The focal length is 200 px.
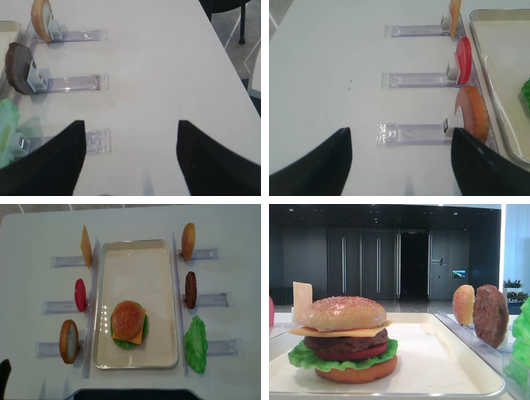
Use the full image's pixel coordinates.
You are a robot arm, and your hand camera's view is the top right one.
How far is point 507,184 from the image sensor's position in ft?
0.210

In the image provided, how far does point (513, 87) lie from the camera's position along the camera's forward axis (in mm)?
334

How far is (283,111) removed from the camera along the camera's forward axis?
362mm

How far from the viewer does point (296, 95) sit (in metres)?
0.383

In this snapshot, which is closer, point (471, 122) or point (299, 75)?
point (471, 122)

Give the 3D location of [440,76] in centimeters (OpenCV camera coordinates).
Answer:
(7.5, -2.3, 37.2)

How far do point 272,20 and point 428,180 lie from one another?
2162 millimetres

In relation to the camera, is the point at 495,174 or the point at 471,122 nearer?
the point at 495,174

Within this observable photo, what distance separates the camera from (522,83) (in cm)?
33.9

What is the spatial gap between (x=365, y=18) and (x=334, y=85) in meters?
0.219

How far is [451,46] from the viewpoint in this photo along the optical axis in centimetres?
42.2

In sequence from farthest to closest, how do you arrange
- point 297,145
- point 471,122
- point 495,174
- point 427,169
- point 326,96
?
point 326,96
point 297,145
point 427,169
point 471,122
point 495,174

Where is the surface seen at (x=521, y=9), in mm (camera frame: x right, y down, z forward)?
(262, -170, 433)

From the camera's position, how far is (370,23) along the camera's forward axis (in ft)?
1.633

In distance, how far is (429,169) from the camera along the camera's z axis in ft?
0.893

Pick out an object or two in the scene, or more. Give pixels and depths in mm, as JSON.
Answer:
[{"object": "tomato slice", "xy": [464, 61], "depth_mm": 316}]

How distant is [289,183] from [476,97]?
0.223 metres

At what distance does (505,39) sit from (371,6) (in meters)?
0.342
